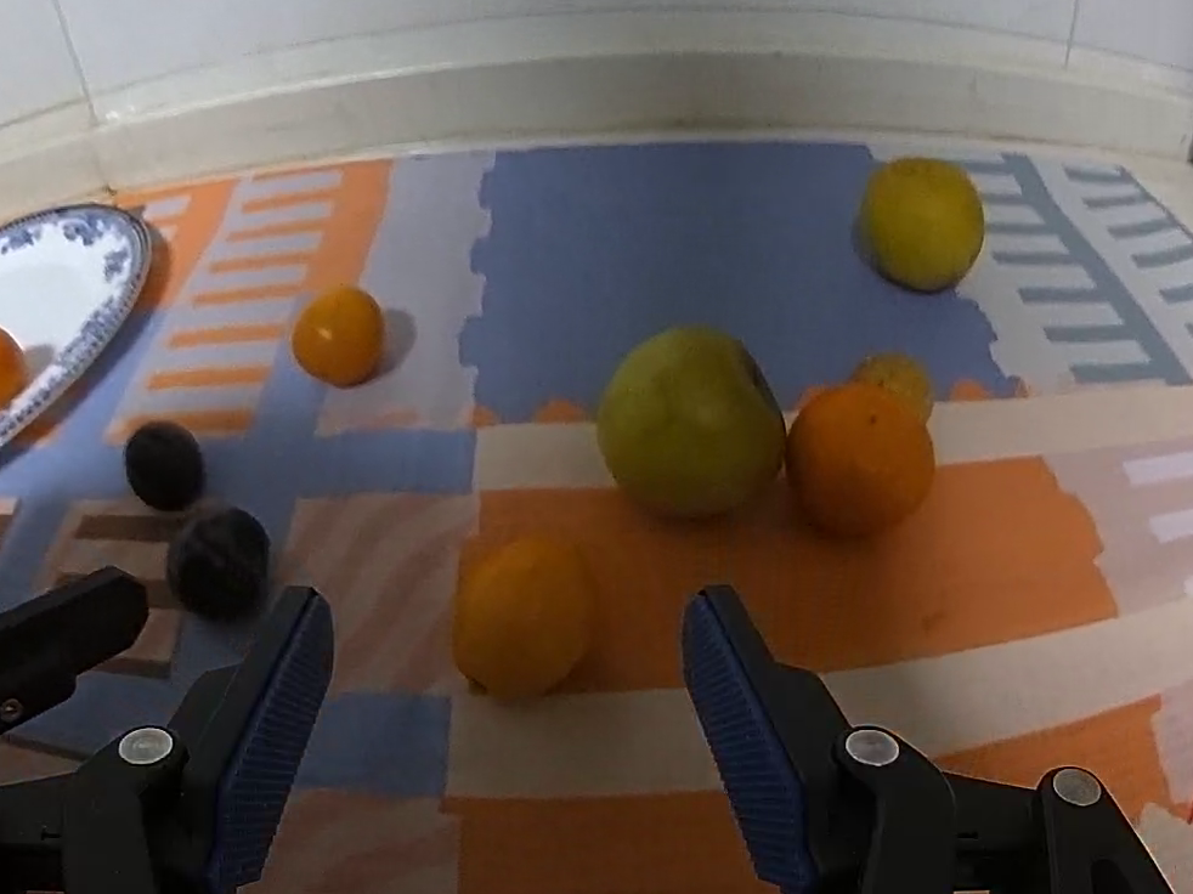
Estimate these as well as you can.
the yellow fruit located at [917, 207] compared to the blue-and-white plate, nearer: yellow fruit
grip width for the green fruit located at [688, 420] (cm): 4.4
